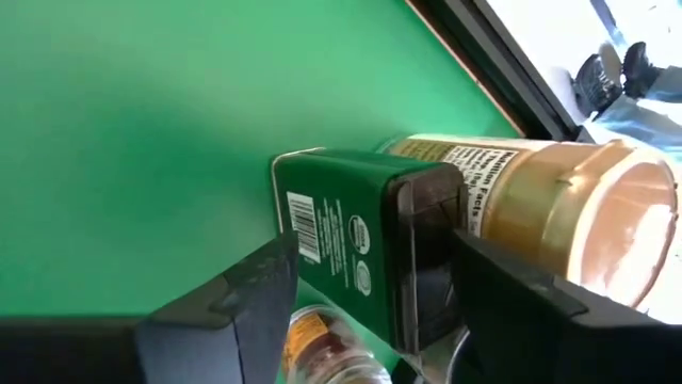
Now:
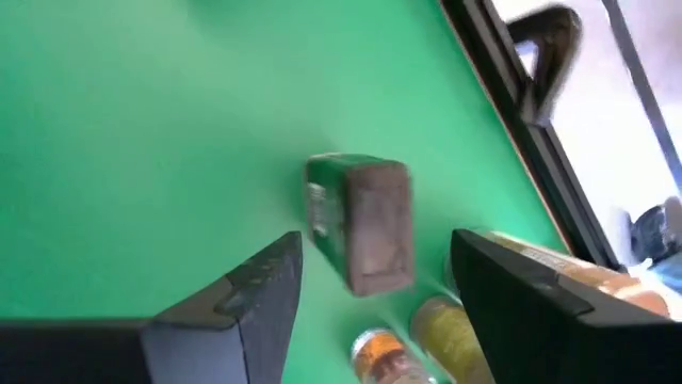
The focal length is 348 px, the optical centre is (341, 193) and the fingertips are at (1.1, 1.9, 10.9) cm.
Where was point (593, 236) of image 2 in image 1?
[543, 104]
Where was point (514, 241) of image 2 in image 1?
[441, 141]
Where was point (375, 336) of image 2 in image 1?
[298, 322]
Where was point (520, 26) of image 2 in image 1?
out of view
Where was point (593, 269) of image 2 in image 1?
[553, 149]
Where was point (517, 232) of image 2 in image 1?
[449, 128]
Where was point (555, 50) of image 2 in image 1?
out of view
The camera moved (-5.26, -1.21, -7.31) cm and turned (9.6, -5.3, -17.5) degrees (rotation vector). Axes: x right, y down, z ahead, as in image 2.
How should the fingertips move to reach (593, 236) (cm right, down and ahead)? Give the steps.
Same point in image 1: (543, 104)
Lens distortion: small
With the camera's turn undone = (543, 104) rotated by (-9.6, 5.3, 17.5) degrees = (595, 232)
Shift in y = 232 - 236 = -4 px, too small to triangulate
Depth by eye ~ 28.6 cm
Right of the camera ~ 20.9 cm
Down from the camera ~ 3.6 cm
Offset = (right, down, depth) - fingertips = (20.9, 3.6, 28.6) - (1.1, 1.9, 10.9) = (19.8, 1.7, 17.7) cm
Would the fingertips close on that exact spot? no
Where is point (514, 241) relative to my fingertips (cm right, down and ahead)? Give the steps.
Same point in image 1: (441, 141)
Lens distortion: small
With the camera's turn undone = (441, 141) rotated by (-9.6, 5.3, 17.5) degrees = (479, 236)
Shift in x = 479 - 514 = -35 px
Pixels from centre = 479 - 341 = 138 px
Depth = (focal length * move right - pixels from centre * move ahead) / shift = (348 * (-5.26) - 138 * (-7.31)) / (-35) = (-1830.48 - (-1008.78)) / (-35) = -821.7 / (-35) = 23.5 cm
Right of the camera = (x - centre x) * depth / focal length = (514 - 341) * 23.5 / 348 = 11.7 cm
Down from the camera = (y - centre y) * depth / focal length = (241 - 193) * 23.5 / 348 = 3.2 cm
Offset = (right, down, depth) - fingertips = (11.7, 3.2, 23.5) - (1.1, 1.9, 10.9) = (10.6, 1.3, 12.6) cm
Would the fingertips close on that exact spot? no
